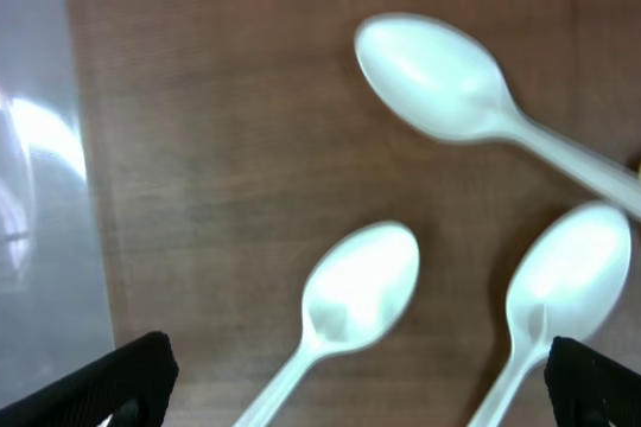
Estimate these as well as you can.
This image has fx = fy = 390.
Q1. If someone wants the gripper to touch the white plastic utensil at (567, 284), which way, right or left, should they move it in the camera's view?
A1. right

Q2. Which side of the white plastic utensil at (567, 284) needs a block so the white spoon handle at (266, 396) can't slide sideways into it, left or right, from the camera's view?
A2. left

